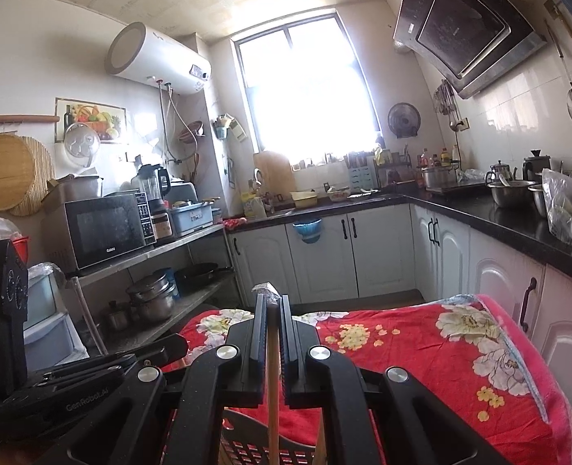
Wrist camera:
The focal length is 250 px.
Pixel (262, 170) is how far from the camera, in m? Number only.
2.17
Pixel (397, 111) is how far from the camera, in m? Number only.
1.76
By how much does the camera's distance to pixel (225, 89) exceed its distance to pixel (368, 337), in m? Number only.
1.68
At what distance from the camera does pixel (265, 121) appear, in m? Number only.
2.20
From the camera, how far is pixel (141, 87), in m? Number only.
1.47
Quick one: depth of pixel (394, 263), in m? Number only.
1.52
